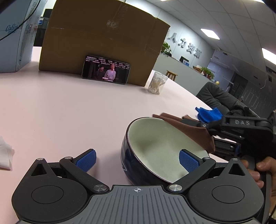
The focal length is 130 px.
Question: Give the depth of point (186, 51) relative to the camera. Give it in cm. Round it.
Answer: around 457 cm

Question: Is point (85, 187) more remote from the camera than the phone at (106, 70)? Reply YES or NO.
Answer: NO

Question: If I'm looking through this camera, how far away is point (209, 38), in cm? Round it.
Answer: around 390 cm

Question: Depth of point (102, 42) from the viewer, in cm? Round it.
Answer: around 36 cm

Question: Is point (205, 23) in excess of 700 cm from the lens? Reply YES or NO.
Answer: NO

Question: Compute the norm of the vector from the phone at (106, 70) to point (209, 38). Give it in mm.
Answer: around 5559 mm

